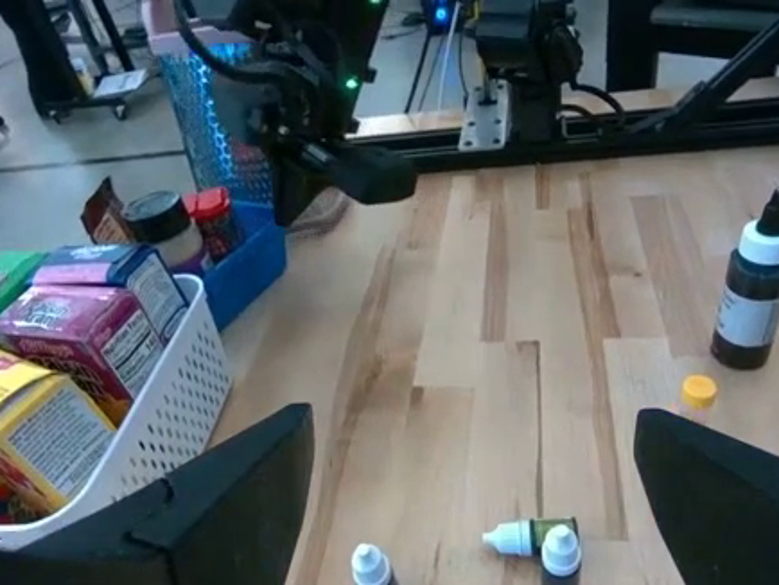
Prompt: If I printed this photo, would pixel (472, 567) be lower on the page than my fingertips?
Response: yep

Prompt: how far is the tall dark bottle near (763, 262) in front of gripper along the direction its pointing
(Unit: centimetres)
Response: 22.2cm

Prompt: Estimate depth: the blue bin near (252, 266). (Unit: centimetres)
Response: 49.8cm

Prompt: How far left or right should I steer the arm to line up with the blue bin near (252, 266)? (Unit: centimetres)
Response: 15.8cm to the left

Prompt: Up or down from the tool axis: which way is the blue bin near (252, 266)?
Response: down

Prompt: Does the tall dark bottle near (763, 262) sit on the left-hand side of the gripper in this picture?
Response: nope

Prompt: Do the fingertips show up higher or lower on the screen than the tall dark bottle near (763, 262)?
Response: lower

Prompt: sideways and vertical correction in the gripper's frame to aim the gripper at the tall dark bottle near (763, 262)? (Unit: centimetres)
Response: 18.0cm to the right and 2.1cm down

